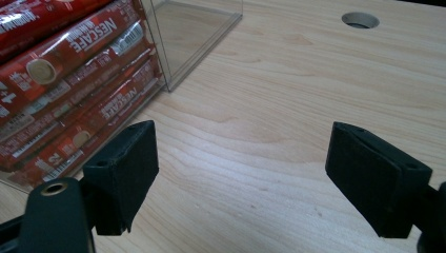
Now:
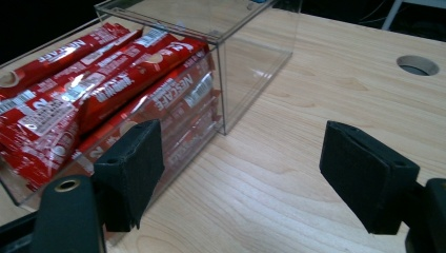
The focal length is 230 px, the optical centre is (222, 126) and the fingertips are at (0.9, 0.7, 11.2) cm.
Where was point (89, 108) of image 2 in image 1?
out of view
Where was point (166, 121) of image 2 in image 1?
[90, 67]
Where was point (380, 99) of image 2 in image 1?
[323, 51]
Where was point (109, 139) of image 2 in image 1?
[13, 75]
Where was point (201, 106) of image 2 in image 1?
[134, 58]
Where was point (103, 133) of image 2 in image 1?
[6, 68]
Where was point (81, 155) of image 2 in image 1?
out of view
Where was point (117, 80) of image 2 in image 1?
[16, 14]
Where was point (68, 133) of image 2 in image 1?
out of view
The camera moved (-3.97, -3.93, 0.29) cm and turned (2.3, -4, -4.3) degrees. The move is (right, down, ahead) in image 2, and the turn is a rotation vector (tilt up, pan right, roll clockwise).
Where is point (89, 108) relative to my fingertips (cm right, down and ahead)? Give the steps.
Match in image 1: out of view, so can't triangulate
Depth ≈ 13.0 cm
Right of the camera = (x - centre x) * depth / focal length = (89 - 222) * 13.0 / 230 = -7.5 cm
Down from the camera = (y - centre y) * depth / focal length = (108 - 126) * 13.0 / 230 = -1.0 cm
Offset = (right, down, depth) - fingertips = (-7.5, -1.0, 13.0) - (0.9, 0.7, 11.2) = (-8.4, -1.7, 1.8) cm
Between the fingers? no
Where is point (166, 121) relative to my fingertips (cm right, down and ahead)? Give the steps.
Match in image 1: (90, 67)
Lens distortion: small
With the camera's turn undone = (90, 67) rotated by (-2.3, 4, 4.3) degrees = (116, 70)
Parallax in y = 70 - 121 = -51 px
Pixels from centre = 70 - 126 = -56 px
Depth = (focal length * move down - pixels from centre * move ahead) / parallax = (230 * (-3.93) - (-56) * 0.29) / (-51) = (-903.9 - (-16.24)) / (-51) = -887.66 / (-51) = 17.4 cm
Right of the camera = (x - centre x) * depth / focal length = (166 - 222) * 17.4 / 230 = -4.2 cm
Down from the camera = (y - centre y) * depth / focal length = (121 - 126) * 17.4 / 230 = -0.4 cm
Offset = (right, down, depth) - fingertips = (-4.2, -0.4, 17.4) - (0.9, 0.7, 11.2) = (-5.1, -1.1, 6.2) cm
Between the fingers? no
